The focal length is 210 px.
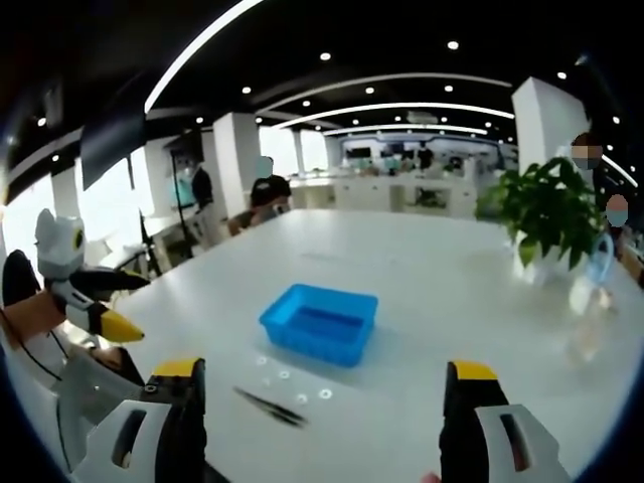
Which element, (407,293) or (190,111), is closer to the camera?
(407,293)

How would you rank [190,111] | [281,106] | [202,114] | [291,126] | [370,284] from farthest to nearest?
[291,126], [281,106], [202,114], [190,111], [370,284]

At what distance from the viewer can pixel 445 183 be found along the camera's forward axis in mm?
2169

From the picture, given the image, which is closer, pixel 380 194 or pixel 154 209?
pixel 380 194

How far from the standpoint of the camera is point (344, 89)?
309.9 centimetres

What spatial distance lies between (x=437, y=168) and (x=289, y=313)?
4.727 meters

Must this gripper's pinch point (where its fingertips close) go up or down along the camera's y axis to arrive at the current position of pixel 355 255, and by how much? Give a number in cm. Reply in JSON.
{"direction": "up", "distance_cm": 6.6}

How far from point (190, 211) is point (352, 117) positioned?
481.8 centimetres

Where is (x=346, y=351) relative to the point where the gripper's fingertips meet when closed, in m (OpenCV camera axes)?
(0.026, 0.070, 0.147)

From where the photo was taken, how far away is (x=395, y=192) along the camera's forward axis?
2728 millimetres

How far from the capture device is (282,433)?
190 mm

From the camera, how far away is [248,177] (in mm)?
3665

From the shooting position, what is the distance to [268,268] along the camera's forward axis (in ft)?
2.004

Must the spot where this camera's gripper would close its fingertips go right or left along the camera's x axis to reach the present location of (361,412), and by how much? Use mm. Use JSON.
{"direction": "right", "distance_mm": 42}

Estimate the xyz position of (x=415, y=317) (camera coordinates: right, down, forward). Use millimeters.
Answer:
(168, 114, 361)

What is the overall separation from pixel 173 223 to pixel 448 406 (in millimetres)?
2402

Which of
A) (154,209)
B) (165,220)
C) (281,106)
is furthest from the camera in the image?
(281,106)

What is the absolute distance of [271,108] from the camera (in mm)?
3425

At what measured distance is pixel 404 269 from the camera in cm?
52.9

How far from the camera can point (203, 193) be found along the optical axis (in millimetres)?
2115

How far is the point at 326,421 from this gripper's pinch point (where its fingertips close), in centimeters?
16.4

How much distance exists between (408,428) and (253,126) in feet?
14.938

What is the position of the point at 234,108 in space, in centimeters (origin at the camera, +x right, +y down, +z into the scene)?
(-169.9, -280.1, 302.3)

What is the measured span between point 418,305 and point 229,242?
814mm

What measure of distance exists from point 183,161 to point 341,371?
2.058 meters

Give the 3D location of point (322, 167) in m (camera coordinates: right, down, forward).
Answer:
(-0.070, -2.393, 5.363)

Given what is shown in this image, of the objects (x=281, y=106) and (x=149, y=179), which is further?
(x=281, y=106)
